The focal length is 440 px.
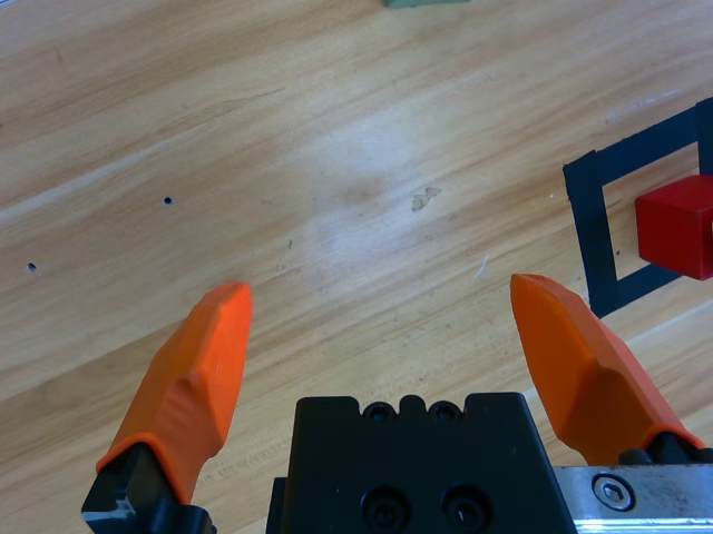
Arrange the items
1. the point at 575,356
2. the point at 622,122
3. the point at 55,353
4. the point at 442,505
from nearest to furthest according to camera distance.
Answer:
the point at 442,505, the point at 575,356, the point at 55,353, the point at 622,122

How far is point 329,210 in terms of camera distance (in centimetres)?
21.3

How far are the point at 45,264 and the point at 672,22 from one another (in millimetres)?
322

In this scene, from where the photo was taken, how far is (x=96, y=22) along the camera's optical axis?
0.169m

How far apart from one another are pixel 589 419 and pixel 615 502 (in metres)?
0.034

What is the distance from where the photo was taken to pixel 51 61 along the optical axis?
0.558 feet

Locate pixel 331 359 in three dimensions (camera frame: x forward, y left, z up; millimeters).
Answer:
(240, 13, -49)

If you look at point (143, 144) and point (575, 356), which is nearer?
point (575, 356)

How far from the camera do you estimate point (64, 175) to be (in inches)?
7.24

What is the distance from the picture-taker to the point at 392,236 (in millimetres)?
224

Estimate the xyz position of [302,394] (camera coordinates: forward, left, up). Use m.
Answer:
(0.243, 0.029, -0.069)

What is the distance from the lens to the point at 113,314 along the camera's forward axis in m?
0.207

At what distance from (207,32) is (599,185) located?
21.1cm

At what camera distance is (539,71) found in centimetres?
21.2

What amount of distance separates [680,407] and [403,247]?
0.254 m

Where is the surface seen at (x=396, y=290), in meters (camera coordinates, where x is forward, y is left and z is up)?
(0.235, -0.022, -0.011)

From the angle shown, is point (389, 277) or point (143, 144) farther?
point (389, 277)

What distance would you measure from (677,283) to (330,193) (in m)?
0.231

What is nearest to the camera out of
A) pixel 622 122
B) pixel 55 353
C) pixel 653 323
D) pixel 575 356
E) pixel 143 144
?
pixel 575 356

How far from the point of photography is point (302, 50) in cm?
18.8

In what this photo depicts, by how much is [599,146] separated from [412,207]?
4.24 inches

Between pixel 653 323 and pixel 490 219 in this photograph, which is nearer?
pixel 490 219

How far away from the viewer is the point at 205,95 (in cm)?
18.5
